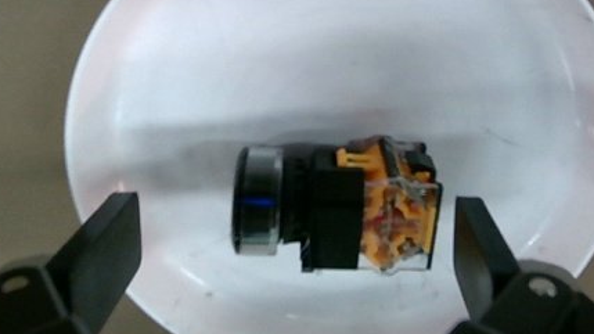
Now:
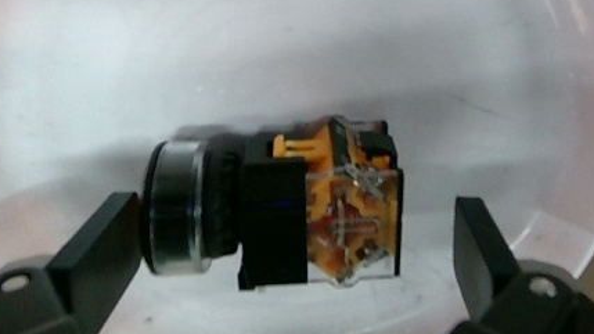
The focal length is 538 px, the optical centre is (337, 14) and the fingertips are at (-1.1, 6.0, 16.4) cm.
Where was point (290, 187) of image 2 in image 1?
[352, 191]
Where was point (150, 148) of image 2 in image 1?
[233, 150]
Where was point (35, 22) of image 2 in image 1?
[152, 43]
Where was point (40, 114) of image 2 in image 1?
[145, 113]
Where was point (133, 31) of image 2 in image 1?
[229, 55]
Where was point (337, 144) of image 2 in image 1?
[387, 159]
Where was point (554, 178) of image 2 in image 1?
[559, 199]
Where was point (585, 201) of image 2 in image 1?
[584, 217]
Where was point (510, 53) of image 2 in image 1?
[529, 96]
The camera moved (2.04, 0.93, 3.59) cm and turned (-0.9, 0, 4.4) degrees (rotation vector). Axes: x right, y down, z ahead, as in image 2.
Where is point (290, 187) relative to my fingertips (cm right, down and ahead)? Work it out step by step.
Match in image 1: (352, 191)
Lens distortion: small
Without the rotation = (352, 191) rotated by (0.9, 0, -4.4) degrees = (365, 180)
Shift in x = 365 - 290 = 75 px
Pixels from centre = 365 - 337 = 28 px
Depth = (focal length * move right - pixels from centre * move ahead) / shift = (538 * 2.04 - 28 * 3.59) / 75 = (1097.52 - 100.52) / 75 = 997 / 75 = 13.3 cm
Right of the camera = (x - centre x) * depth / focal length = (290 - 337) * 13.3 / 538 = -1.2 cm
Down from the camera = (y - centre y) * depth / focal length = (187 - 14) * 13.3 / 538 = 4.3 cm
Offset = (right, down, depth) - fingertips = (-1.2, 4.3, 13.3) - (-1.1, 6.0, 16.4) = (-0.1, -1.7, -3.1) cm
Would closing now pinch that exact spot? no
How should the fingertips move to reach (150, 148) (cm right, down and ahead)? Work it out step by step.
Match in image 1: (233, 150)
Lens distortion: small
Without the rotation = (233, 150) rotated by (0.9, 0, -4.4) degrees = (244, 149)
Shift in x = 244 - 150 = 94 px
Pixels from centre = 244 - 337 = -93 px
Depth = (focal length * move right - pixels from centre * move ahead) / shift = (538 * 2.04 - (-93) * 3.59) / 94 = (1097.52 - (-333.87)) / 94 = 1431.39 / 94 = 15.2 cm
Right of the camera = (x - centre x) * depth / focal length = (150 - 337) * 15.2 / 538 = -5.3 cm
Down from the camera = (y - centre y) * depth / focal length = (148 - 14) * 15.2 / 538 = 3.8 cm
Offset = (right, down, depth) - fingertips = (-5.3, 3.8, 15.2) - (-1.1, 6.0, 16.4) = (-4.2, -2.2, -1.2) cm
Would closing now pinch that exact spot? no
